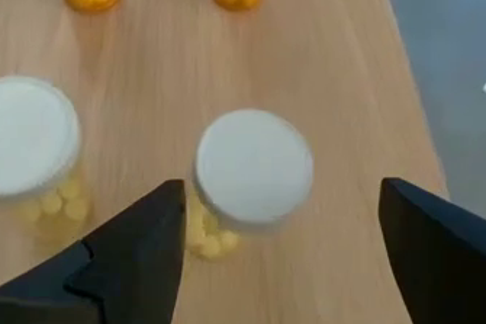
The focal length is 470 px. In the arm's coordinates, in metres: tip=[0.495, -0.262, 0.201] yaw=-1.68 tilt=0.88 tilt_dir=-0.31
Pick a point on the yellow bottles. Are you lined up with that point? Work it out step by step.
Yellow bottles: pixel (254, 182)
Going straight down, the gripper lands at: (291, 197)
Offset right in the image ≈ -0.011 m
Offset up in the image ≈ -0.001 m
Image right, in the arm's axes = (cos(yaw), sin(yaw)) = (cos(-1.68), sin(-1.68)) = (-0.109, -0.994)
Image up, in the arm's axes = (-sin(yaw), cos(yaw)) = (0.994, -0.109)
Move = offset right × image right + offset up × image up = -0.011 × (-0.109, -0.994) + (-0.001) × (0.994, -0.109) = (0.000, 0.011) m
New position = tip + move = (0.495, -0.262) + (0.000, 0.011) = (0.495, -0.251) m
Length of the move = √(0.000² + 0.011²) = 0.011 m
Lined up (within 0.02 m)? 0.011 < 0.02, so yes
